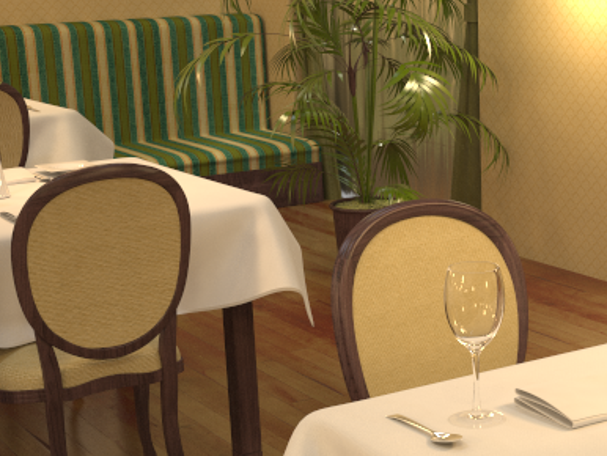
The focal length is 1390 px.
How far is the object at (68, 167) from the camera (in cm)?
431.4
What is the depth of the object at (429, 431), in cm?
198.9
